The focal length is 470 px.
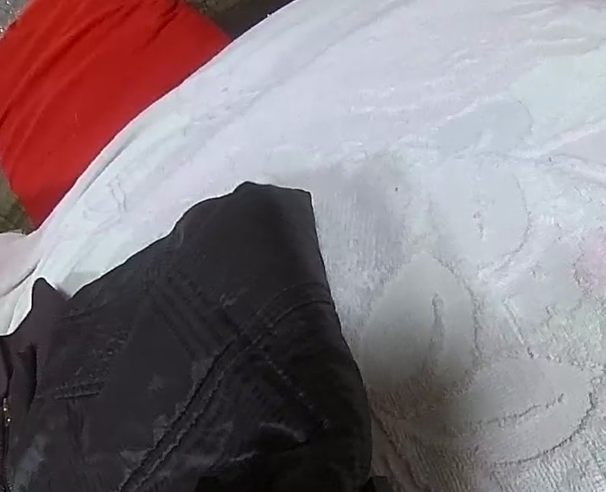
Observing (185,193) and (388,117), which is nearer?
(388,117)

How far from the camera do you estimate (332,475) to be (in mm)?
94

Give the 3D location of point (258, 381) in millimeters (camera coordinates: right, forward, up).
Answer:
(-11, 114, -34)

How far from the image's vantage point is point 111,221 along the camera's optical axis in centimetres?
39.3

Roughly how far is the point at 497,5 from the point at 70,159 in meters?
0.57

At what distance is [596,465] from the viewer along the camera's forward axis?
0.349 feet

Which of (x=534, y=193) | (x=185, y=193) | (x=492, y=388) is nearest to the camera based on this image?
(x=492, y=388)

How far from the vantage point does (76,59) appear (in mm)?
605

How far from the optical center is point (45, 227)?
1.760ft

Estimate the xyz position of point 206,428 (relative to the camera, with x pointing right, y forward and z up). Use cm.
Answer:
(-2.6, 11.6, -4.8)

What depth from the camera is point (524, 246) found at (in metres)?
0.16

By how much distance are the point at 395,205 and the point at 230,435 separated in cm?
13.4

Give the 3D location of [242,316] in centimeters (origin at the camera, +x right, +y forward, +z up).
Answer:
(-1.7, 13.0, -2.0)

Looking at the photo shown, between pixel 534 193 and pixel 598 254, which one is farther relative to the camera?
pixel 534 193

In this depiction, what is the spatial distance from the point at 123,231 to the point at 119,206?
0.165 ft

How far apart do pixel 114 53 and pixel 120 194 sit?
1.024 ft

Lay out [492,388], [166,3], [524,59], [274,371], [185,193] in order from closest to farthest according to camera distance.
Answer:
[274,371] → [492,388] → [524,59] → [185,193] → [166,3]

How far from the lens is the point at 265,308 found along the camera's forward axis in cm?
12.9

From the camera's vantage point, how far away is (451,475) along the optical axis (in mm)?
129

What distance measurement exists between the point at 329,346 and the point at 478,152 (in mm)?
130

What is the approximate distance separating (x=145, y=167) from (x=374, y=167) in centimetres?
26.5

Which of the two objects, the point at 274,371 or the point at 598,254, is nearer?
the point at 274,371

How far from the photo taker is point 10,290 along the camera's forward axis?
19.46 inches
